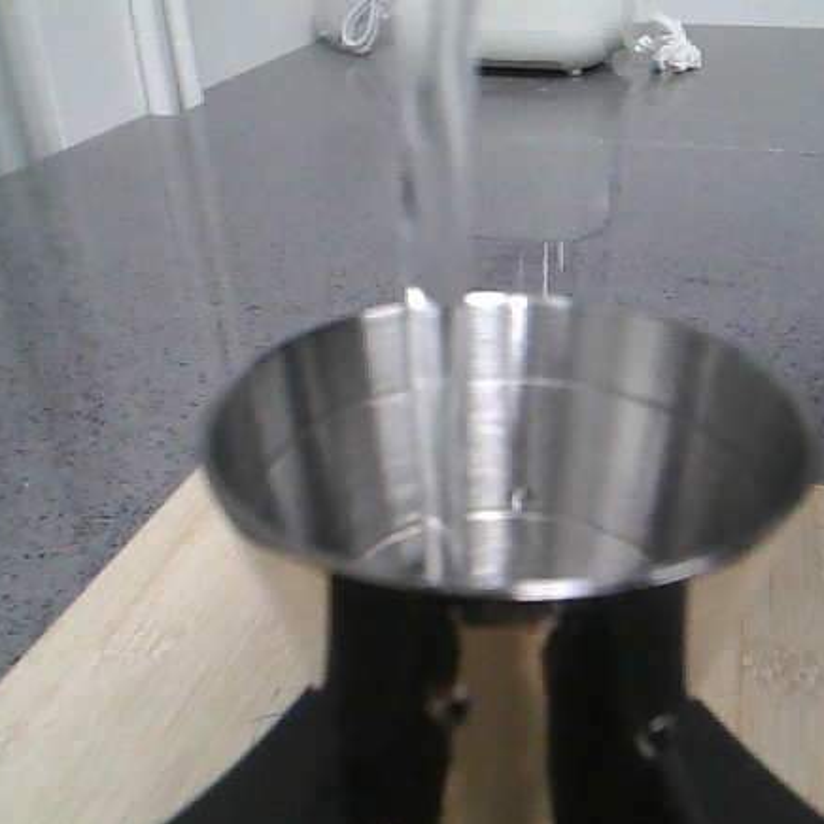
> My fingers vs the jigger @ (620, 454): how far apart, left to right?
right 1.3 centimeters
